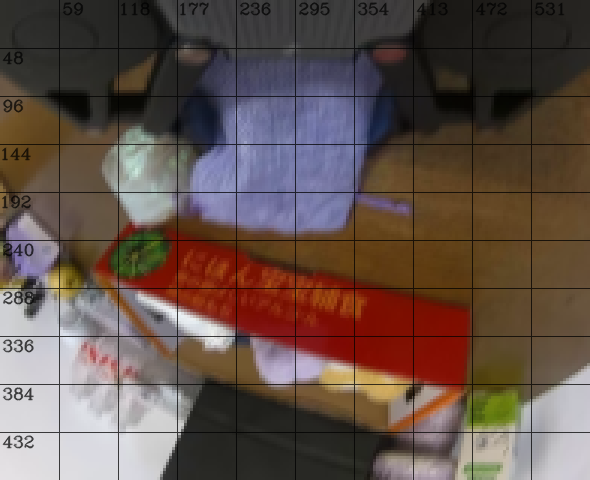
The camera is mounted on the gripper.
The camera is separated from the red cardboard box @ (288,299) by 24.8 cm.
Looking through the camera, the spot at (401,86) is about 7.1 cm away.
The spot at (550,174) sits 13.7 cm from the camera.
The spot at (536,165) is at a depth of 13.8 cm.
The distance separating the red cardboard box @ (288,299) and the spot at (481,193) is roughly 15.3 cm.
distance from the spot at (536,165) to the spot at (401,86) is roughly 12.0 cm
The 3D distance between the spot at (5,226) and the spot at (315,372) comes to 75.7 cm.
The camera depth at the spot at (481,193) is 16.4 cm.
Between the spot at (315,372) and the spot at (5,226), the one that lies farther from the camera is the spot at (5,226).
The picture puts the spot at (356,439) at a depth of 37.6 cm.
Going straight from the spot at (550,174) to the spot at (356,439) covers 38.2 cm.
